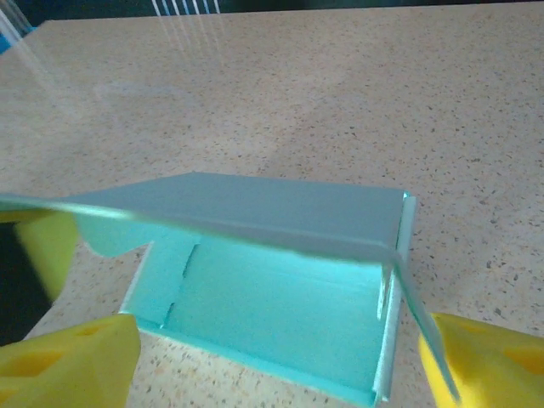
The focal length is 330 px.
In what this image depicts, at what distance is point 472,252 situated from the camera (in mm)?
225

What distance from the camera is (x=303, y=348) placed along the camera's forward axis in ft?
0.664

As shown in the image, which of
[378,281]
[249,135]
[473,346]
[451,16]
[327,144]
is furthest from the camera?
[451,16]

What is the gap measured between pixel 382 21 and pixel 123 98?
34.7cm

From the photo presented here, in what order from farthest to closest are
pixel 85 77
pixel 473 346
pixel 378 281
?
pixel 85 77
pixel 378 281
pixel 473 346

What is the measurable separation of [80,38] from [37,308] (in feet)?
1.908

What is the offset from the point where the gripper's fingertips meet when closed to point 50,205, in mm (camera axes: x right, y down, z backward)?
(-81, -35, -24)

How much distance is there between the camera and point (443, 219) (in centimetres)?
24.4

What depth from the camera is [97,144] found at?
0.363 metres

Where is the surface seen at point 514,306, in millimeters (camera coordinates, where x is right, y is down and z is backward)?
(147, 60, -201)

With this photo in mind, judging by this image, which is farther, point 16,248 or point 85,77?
point 85,77

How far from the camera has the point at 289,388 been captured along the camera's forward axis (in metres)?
0.192

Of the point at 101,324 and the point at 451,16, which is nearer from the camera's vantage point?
the point at 101,324

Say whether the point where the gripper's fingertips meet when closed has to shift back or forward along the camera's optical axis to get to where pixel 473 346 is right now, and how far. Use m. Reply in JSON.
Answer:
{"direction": "back", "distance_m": 0.023}

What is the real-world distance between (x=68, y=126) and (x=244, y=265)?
1.003 feet

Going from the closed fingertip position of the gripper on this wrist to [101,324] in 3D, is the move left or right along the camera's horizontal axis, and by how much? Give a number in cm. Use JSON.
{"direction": "left", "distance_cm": 4.5}

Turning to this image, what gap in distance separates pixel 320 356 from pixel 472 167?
19.5cm

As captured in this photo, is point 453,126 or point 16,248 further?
point 453,126

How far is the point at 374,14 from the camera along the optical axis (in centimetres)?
44.8

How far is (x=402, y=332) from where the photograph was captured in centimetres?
20.1

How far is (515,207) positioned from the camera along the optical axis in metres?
0.241

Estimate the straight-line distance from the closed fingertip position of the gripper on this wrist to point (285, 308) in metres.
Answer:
0.130

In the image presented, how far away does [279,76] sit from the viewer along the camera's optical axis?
389 mm

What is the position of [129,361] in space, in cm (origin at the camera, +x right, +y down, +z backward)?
(-3.9, 4.2, -9.0)

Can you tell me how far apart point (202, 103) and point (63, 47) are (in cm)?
33.8

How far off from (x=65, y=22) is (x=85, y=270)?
563mm

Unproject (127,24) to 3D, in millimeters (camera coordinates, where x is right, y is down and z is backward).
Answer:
(-246, -308, -553)
